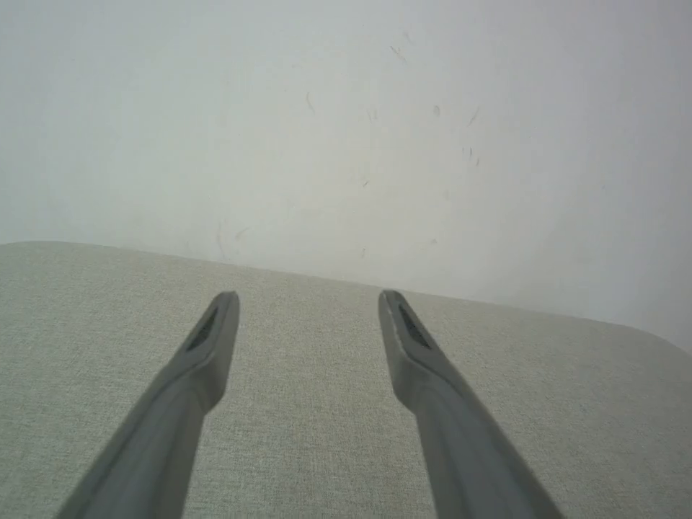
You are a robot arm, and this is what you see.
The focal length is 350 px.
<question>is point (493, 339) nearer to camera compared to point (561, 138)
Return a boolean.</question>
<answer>true</answer>
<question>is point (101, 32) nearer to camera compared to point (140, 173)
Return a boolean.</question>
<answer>true</answer>
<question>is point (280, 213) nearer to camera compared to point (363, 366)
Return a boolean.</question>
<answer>false</answer>
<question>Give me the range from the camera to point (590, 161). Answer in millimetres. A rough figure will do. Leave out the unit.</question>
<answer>641</answer>
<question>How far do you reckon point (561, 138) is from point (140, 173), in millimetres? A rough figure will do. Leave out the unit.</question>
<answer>707</answer>
